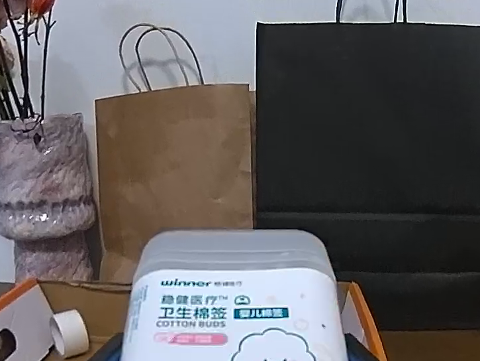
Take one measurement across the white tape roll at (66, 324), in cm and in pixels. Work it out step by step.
Actual size ≈ 4.4 cm
Edges: (64, 311), (75, 355)
Size in the image = √((75 − 64)² + (355 − 311)²) = 45 px
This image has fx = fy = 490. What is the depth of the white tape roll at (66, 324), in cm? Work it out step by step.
Distance = focal length × actual size ÷ size in the image = 490 × 4.4 ÷ 45 = 47.9 cm
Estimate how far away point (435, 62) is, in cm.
45.5
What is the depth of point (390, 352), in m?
0.463
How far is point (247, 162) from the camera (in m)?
0.563
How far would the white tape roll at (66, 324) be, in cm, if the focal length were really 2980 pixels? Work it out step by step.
Distance = focal length × actual size ÷ size in the image = 2980 × 4.4 ÷ 45 = 291.4 cm
